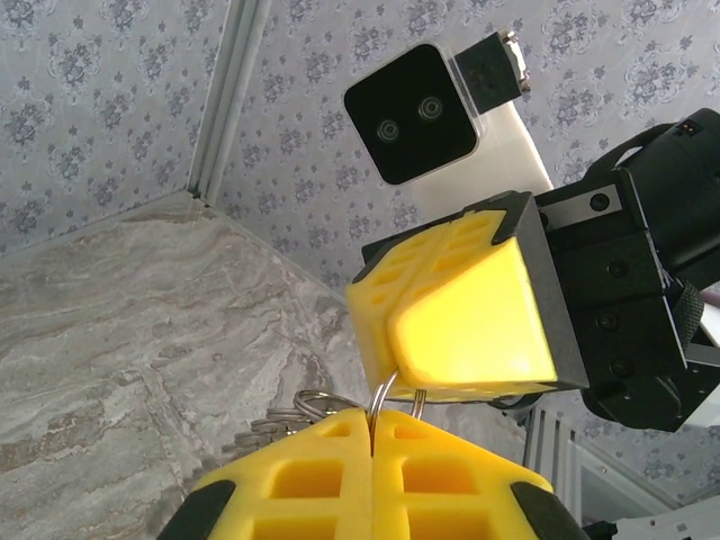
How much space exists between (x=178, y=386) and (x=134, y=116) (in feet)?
1.257

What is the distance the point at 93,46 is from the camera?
50.3cm

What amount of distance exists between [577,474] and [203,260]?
0.673 meters

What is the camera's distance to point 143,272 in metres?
0.615

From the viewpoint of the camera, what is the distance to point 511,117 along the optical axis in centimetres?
15.9

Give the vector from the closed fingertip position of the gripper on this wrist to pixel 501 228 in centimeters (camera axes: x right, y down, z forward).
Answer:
(3.3, -4.6, 2.0)

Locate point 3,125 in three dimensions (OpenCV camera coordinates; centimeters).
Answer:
(-38.6, -15.5, 46.6)

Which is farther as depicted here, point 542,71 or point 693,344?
point 542,71

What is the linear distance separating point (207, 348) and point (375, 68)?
45.7 cm

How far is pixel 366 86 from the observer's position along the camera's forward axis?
0.530ft

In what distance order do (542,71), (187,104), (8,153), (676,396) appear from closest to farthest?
(676,396) → (8,153) → (542,71) → (187,104)

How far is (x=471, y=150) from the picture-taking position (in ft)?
0.528

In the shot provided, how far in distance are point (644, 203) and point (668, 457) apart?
0.725m

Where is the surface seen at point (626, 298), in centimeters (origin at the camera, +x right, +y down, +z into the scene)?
(8.4, 0.9, 14.1)

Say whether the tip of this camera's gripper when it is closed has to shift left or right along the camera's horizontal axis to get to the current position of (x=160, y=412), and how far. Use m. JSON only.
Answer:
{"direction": "left", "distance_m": 0.227}

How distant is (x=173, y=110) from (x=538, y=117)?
0.536m

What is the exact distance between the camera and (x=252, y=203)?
2.726ft

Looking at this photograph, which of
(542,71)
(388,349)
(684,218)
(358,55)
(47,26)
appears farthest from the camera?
(358,55)

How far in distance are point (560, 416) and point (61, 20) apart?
885 millimetres

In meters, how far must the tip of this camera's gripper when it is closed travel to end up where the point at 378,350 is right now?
0.018

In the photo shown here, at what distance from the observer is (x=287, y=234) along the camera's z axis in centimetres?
83.1

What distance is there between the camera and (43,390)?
447 millimetres

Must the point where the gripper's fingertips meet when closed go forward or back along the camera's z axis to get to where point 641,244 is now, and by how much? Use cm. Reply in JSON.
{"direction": "forward", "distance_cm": 4.5}

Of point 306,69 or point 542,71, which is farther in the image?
point 306,69

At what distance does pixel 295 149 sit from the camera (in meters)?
0.748

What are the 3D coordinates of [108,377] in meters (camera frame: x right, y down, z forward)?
(-0.286, 0.119, 0.486)
